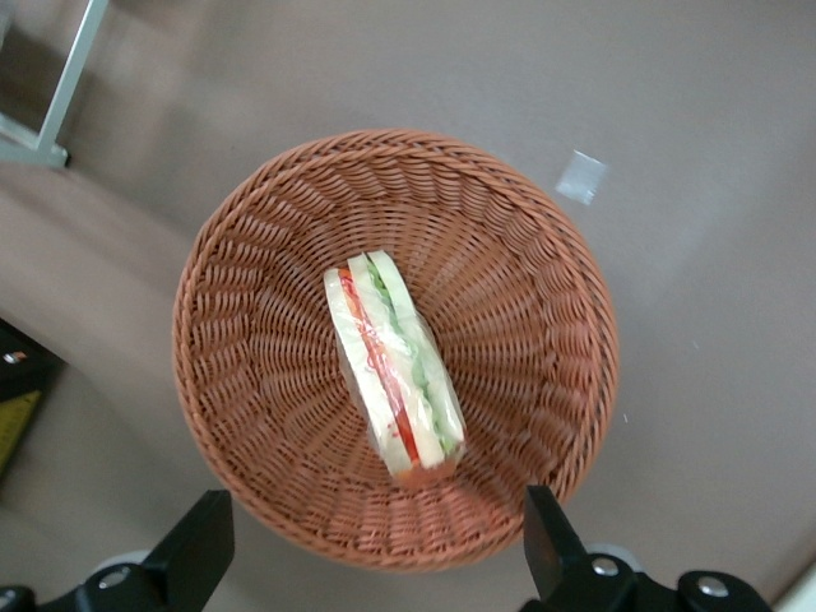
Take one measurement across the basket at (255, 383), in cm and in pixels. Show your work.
Physical size ≈ 29.0 cm
Opposite edges: (224, 484), (562, 215)
Apparent size = √((562 − 224)² + (484 − 215)²) = 432 px
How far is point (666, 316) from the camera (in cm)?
35.0
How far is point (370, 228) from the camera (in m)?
0.350
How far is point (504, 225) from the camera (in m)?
0.327
